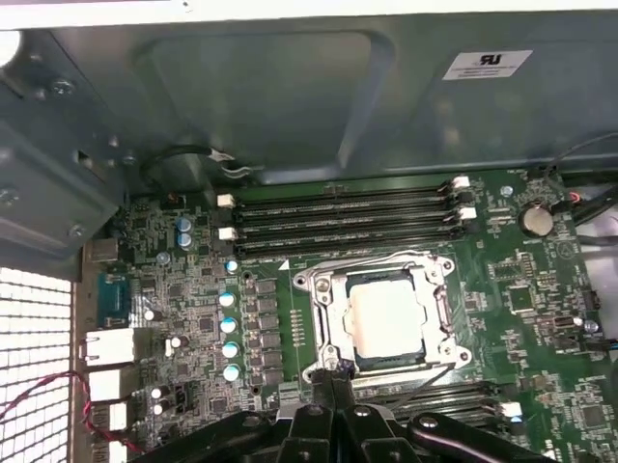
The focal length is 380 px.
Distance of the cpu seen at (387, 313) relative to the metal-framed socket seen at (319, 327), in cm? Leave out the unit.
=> 4.2
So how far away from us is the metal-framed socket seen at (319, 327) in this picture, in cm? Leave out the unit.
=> 22.8
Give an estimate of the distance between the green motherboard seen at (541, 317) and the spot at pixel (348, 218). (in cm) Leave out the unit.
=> 13.9
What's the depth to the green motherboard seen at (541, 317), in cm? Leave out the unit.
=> 24.3
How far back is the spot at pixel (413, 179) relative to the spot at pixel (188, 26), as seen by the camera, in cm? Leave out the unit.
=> 15.4
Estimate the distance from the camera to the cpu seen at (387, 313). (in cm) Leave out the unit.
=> 22.8
